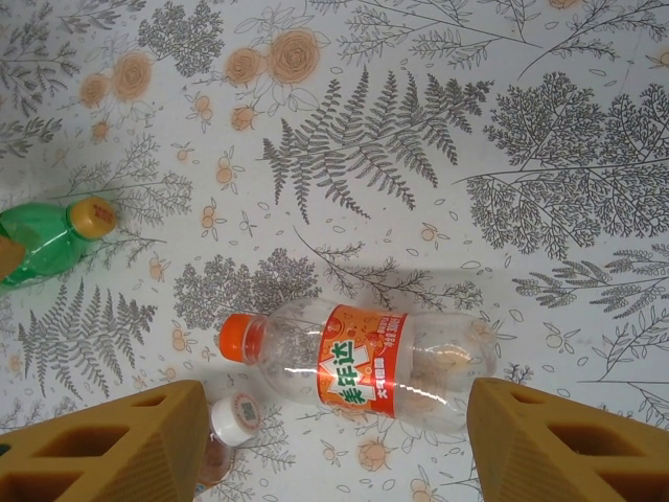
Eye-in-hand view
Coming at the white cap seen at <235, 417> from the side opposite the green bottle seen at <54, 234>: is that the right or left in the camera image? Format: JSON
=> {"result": "right"}
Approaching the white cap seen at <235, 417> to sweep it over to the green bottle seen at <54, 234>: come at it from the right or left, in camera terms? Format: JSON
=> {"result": "right"}
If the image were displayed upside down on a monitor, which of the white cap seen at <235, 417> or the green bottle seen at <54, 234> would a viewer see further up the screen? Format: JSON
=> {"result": "the white cap"}
